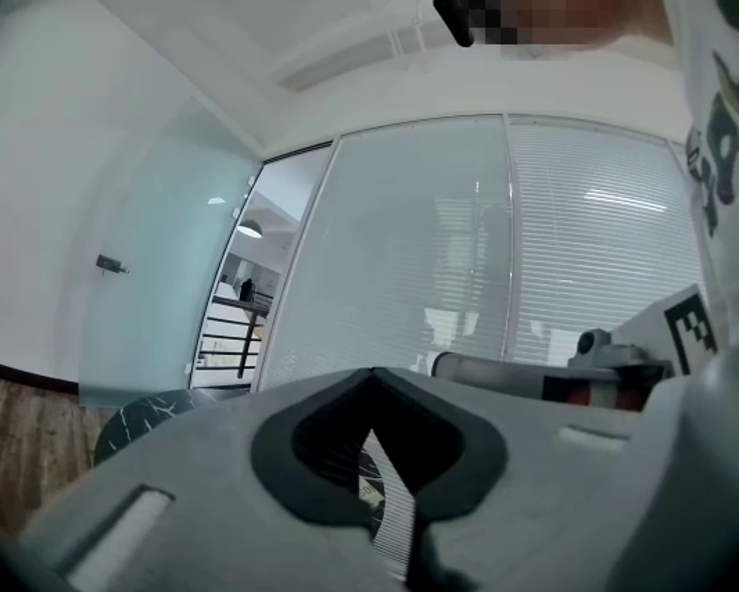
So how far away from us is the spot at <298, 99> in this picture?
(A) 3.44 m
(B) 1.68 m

(B) 1.68 m

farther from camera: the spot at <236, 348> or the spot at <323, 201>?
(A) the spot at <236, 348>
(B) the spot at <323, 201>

(A) the spot at <236, 348>

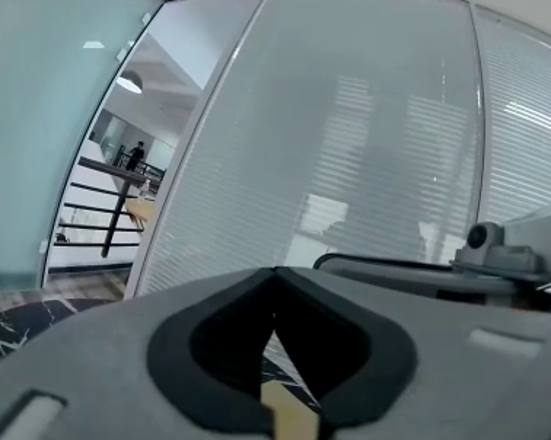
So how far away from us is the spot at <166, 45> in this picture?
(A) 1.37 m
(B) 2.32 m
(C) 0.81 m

(A) 1.37 m

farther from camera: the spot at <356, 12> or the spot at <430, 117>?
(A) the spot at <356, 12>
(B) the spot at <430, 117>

(A) the spot at <356, 12>

